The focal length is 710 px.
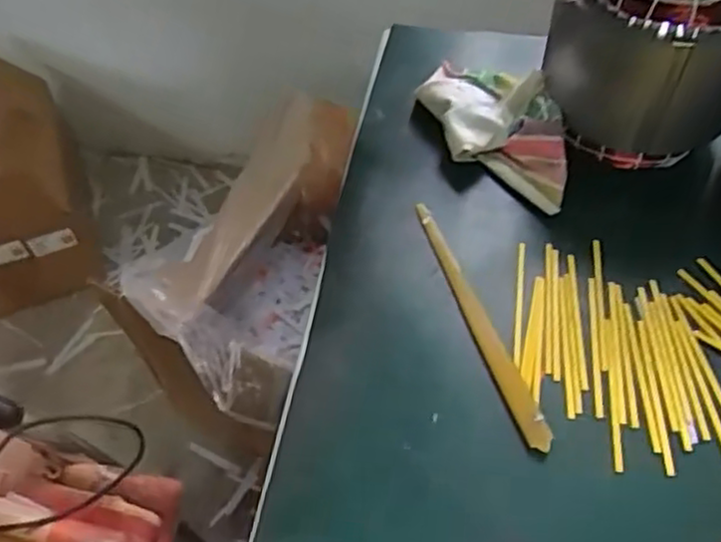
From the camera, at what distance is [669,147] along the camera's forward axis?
0.54m

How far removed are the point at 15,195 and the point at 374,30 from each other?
643mm

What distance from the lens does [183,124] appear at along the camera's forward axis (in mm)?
1455

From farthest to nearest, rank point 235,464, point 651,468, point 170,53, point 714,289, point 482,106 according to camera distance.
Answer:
point 170,53 → point 235,464 → point 482,106 → point 714,289 → point 651,468

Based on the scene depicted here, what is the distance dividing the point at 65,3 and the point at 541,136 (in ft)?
3.62

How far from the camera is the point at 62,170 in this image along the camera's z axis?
1.51m

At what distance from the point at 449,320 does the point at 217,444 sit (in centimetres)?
80.9

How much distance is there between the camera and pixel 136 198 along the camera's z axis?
1.53 metres

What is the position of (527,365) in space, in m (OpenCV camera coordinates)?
(0.113, 0.064, 0.481)

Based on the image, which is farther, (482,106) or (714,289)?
(482,106)

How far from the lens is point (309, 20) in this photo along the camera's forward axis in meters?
1.15

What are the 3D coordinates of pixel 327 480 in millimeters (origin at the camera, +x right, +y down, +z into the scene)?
(-21, 130, 439)

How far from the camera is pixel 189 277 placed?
1.01 m

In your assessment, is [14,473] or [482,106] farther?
[14,473]

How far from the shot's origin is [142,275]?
3.089 ft

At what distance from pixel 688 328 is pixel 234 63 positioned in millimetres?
1016

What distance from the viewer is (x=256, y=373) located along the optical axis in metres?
0.83

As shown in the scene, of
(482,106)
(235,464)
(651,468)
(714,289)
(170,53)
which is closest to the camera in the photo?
(651,468)

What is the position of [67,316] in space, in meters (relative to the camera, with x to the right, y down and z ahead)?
(-0.582, 0.090, 1.405)

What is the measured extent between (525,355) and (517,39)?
0.33 meters

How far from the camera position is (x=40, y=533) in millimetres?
619

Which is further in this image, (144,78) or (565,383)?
(144,78)

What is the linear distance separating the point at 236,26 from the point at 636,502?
104.4 cm
